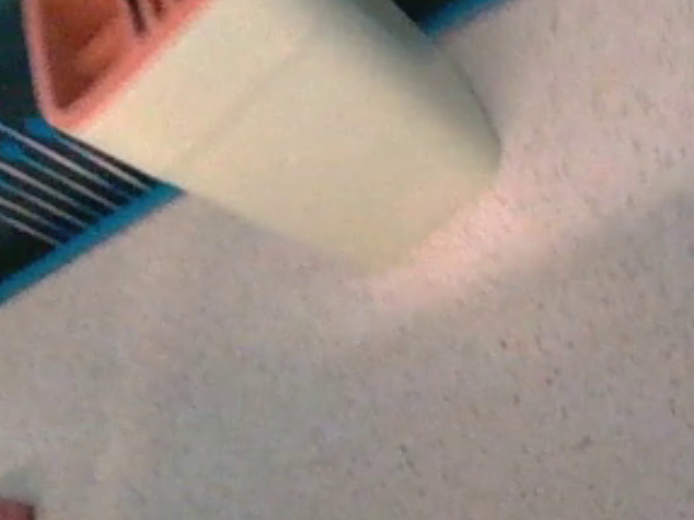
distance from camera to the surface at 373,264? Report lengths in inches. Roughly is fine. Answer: Its depth is about 22 in.
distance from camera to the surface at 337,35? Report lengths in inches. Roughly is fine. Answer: It's 17 in away.
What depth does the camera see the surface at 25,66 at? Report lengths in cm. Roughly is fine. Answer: The depth is 67 cm.
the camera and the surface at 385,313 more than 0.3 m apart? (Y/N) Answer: Y
